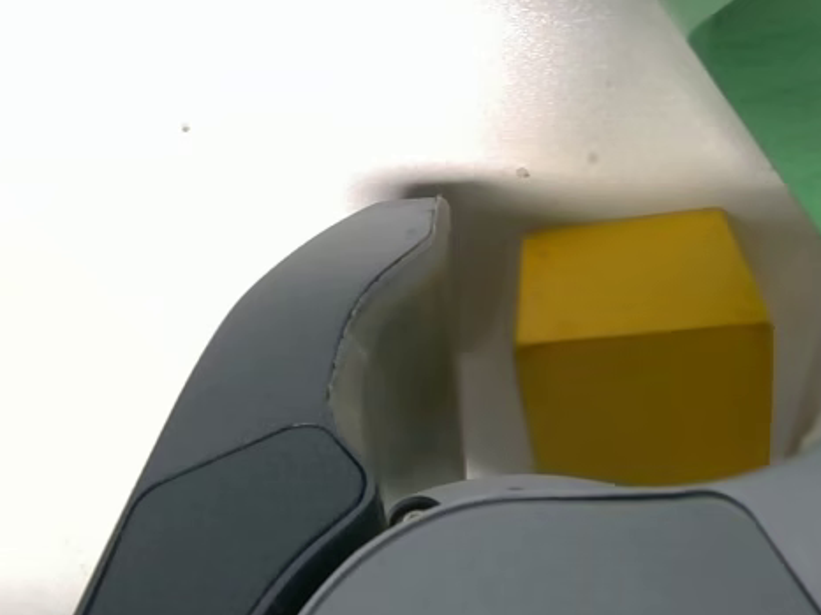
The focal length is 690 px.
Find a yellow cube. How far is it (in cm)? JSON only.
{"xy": [643, 325], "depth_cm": 10.7}
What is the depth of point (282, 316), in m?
0.091
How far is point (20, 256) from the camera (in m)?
0.169
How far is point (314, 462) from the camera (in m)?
0.071
